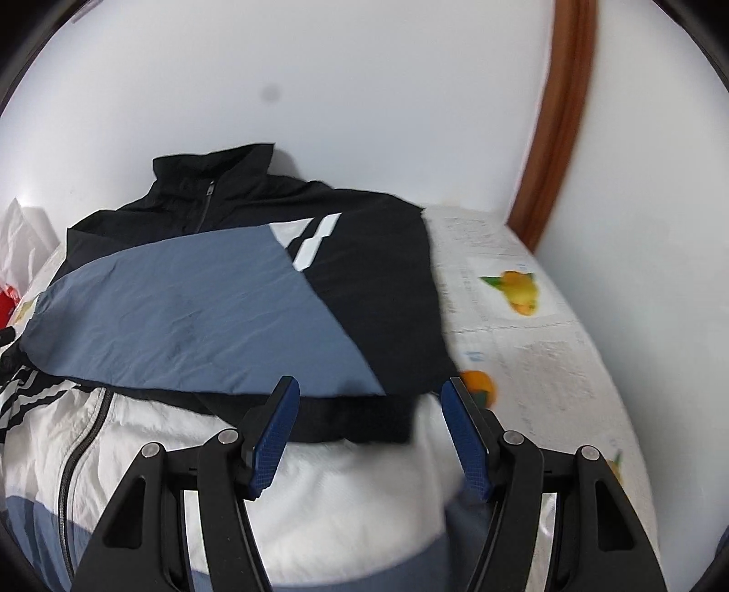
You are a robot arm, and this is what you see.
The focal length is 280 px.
I need to know which of the spot at (567, 117) and the spot at (356, 301) is farther from the camera. Reply in plain English. I think the spot at (567, 117).
Report the depth value at the spot at (541, 431). Reply in plain English. Approximately 19.1 centimeters.
Which is nearer to us in this shot, the spot at (262, 126) or the spot at (444, 295)? Reply in plain English. Pretty sure it's the spot at (444, 295).
If you measured straight from the spot at (515, 336) to the spot at (525, 367) with a ruler, what would you get? Reply in plain English. That's roughly 3.9 centimeters.
